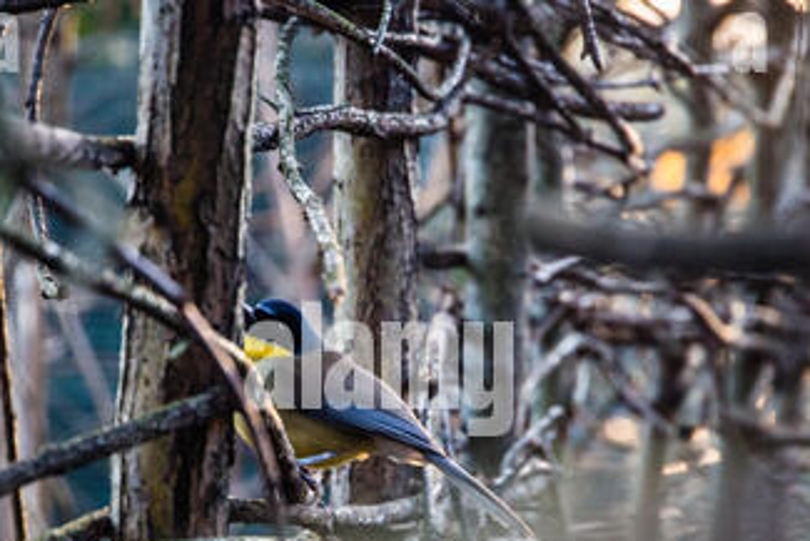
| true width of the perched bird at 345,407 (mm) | 71 |
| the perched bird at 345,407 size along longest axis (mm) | 223 |
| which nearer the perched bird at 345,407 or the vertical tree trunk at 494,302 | perched bird |
